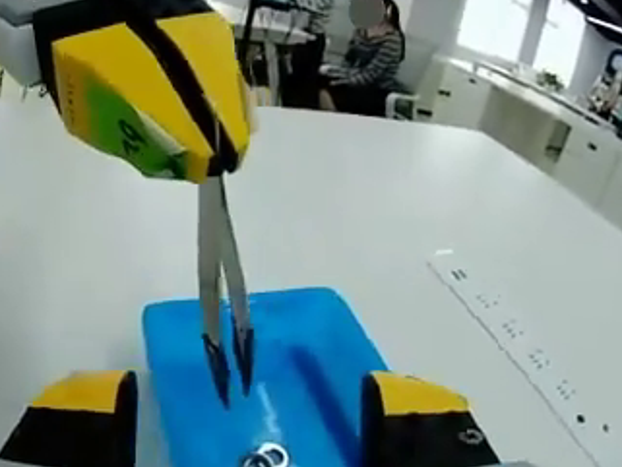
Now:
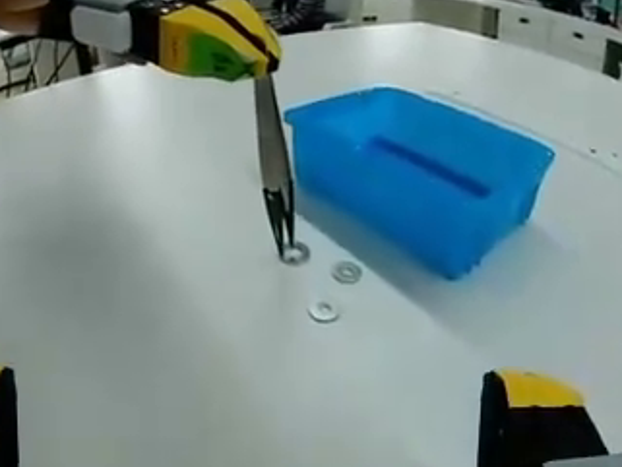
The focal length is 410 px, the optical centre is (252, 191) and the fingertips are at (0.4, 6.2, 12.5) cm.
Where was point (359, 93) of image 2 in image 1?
[296, 289]
